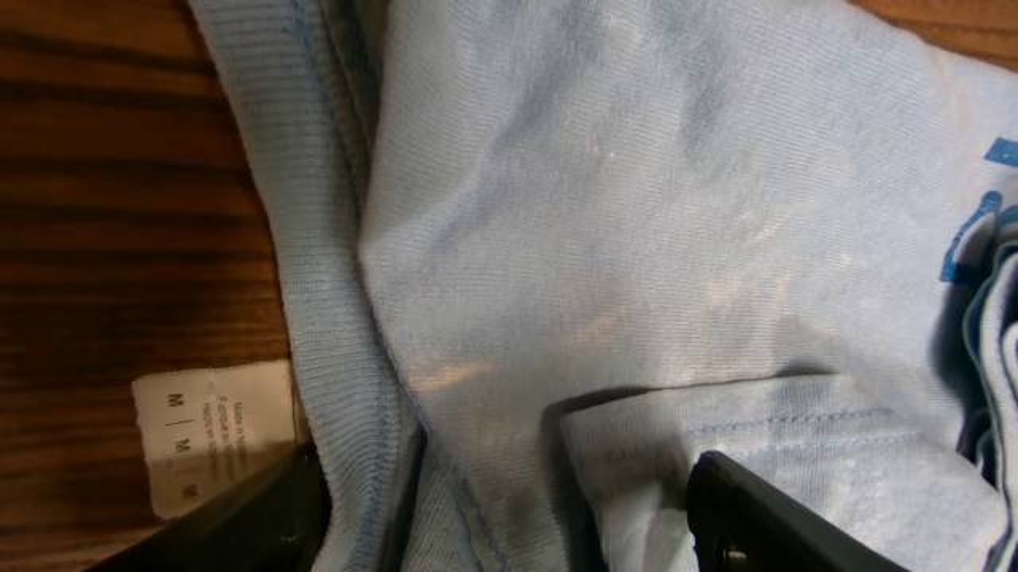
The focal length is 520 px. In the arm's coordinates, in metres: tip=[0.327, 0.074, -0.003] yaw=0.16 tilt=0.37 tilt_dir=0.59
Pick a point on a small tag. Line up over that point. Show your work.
Small tag: pixel (220, 420)
Going straight down, the gripper lands at: (504, 467)
Offset right in the image ≈ -0.047 m
Offset up in the image ≈ 0.013 m
Image right, in the arm's axes = (cos(yaw), sin(yaw)) = (cos(0.16), sin(0.16)) = (0.987, 0.159)
Image up, in the arm's axes = (-sin(yaw), cos(yaw)) = (-0.159, 0.987)
Move = offset right × image right + offset up × image up = -0.047 × (0.987, 0.159) + 0.013 × (-0.159, 0.987) = (-0.048, 0.005) m
Goal = tip + move = (0.327, 0.074) + (-0.048, 0.005) = (0.279, 0.079) m
Distance to move = √((-0.048)² + 0.005²) = 0.048 m
Lined up before the move (within 0.02 m)? 0.048 ≥ 0.02, so no
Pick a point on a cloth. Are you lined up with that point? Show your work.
Cloth: pixel (652, 199)
Going straight down, the gripper lands at: (504, 467)
Offset right in the image ≈ 0.033 m
Offset up in the image ≈ 0.047 m
Image right, in the arm's axes = (cos(yaw), sin(yaw)) = (cos(0.16), sin(0.16)) = (0.987, 0.159)
Image up, in the arm's axes = (-sin(yaw), cos(yaw)) = (-0.159, 0.987)
Move = offset right × image right + offset up × image up = 0.033 × (0.987, 0.159) + 0.047 × (-0.159, 0.987) = (0.025, 0.052) m
Goal = tip + move = (0.327, 0.074) + (0.025, 0.052) = (0.352, 0.126) m
Distance to move = √(0.025² + 0.052²) = 0.058 m
Lined up (within 0.02 m)? 0.058 ≥ 0.02, so no
